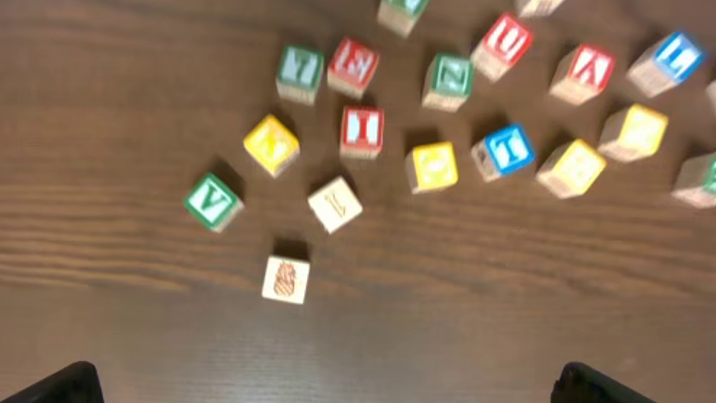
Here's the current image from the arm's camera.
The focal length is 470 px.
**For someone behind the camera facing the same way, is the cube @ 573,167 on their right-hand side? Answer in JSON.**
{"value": "yes"}

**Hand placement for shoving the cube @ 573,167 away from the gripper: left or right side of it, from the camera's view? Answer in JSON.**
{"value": "left"}

